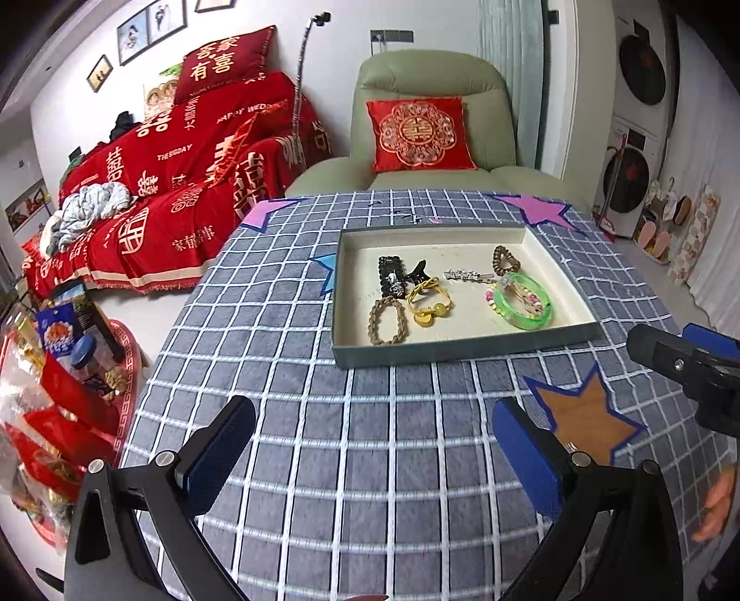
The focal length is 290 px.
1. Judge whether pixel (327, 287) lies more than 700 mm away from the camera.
no
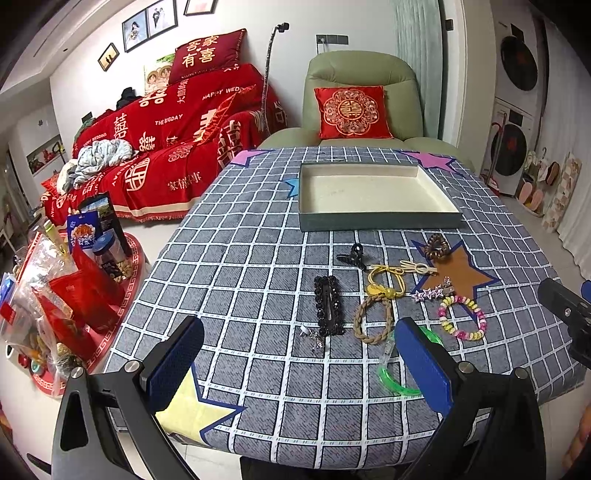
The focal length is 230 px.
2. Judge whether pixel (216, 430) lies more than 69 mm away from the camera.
yes
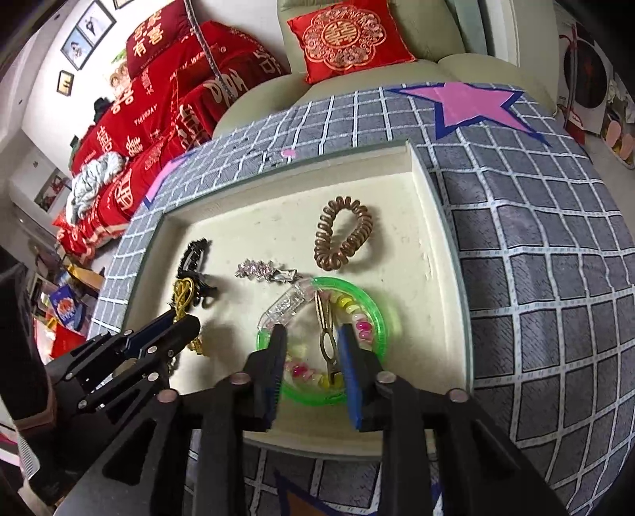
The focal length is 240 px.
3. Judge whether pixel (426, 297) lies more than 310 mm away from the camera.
no
